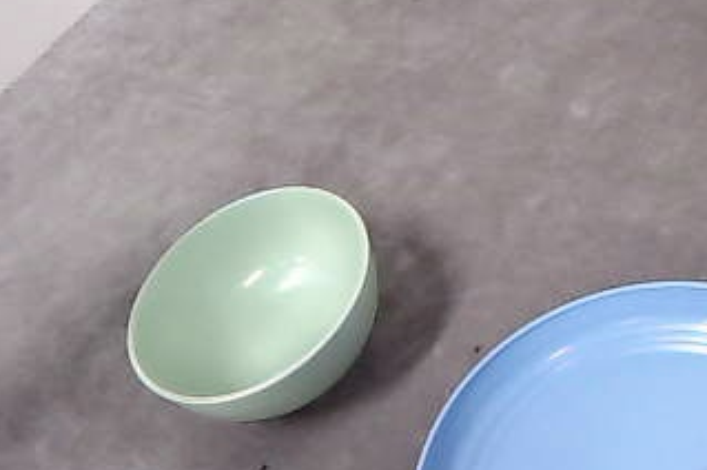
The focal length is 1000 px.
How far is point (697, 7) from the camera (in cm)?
59.5
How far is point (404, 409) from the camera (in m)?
0.486
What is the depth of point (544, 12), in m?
0.645
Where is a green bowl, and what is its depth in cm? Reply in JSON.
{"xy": [253, 315], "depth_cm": 56.6}
